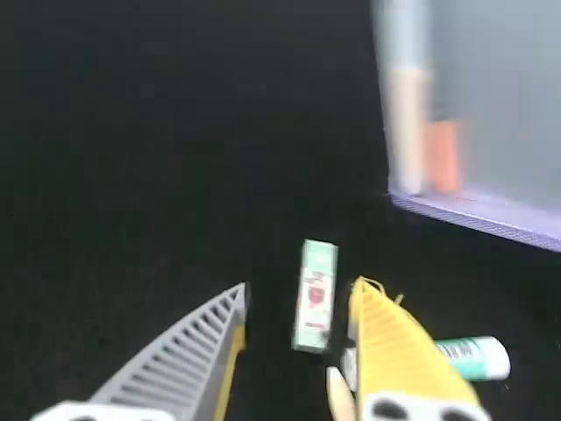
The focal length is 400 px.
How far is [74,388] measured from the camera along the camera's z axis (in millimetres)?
195

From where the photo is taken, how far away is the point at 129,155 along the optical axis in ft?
0.87

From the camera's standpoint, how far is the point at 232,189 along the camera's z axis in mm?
263

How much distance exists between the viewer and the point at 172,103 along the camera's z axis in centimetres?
29.2

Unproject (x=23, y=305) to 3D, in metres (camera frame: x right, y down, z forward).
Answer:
(-0.131, 0.052, 0.211)

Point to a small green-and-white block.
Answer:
(316, 296)

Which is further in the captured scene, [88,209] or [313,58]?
[313,58]

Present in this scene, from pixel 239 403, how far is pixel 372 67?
27.8 cm

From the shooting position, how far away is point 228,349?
0.352 ft

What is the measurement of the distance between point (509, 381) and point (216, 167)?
0.714ft

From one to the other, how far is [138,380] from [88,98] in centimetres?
25.1

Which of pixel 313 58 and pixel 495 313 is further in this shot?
pixel 313 58

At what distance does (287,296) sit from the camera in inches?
9.14

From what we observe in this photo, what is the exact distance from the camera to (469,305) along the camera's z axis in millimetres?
245

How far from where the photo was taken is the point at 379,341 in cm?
9.5

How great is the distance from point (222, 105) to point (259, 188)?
7.6cm

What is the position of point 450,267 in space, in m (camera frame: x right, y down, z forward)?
(0.115, 0.039, 0.256)
